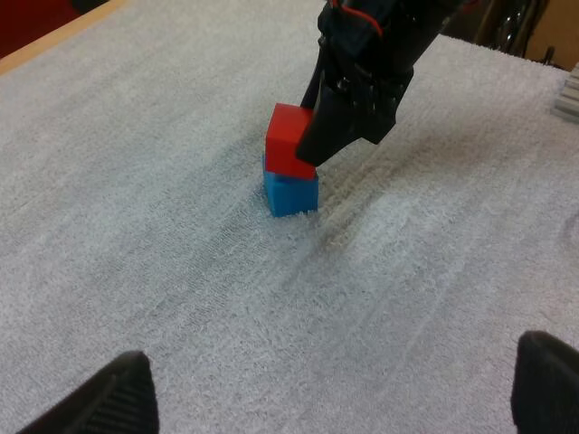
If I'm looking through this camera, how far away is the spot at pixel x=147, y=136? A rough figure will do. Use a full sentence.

The spot at pixel x=147, y=136 lies at roughly 21 inches from the camera.

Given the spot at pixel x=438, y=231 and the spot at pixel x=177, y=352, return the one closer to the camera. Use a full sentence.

Of the spot at pixel x=438, y=231 and the spot at pixel x=177, y=352, nearest the camera position is the spot at pixel x=177, y=352.

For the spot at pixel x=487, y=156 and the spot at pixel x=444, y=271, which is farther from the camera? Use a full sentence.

Of the spot at pixel x=487, y=156 and the spot at pixel x=444, y=271, the one with the larger depth is the spot at pixel x=487, y=156.

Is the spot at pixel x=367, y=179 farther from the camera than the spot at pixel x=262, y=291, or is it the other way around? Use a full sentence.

Ranking the spot at pixel x=367, y=179 and the spot at pixel x=262, y=291 by depth, the farther comes out as the spot at pixel x=367, y=179.

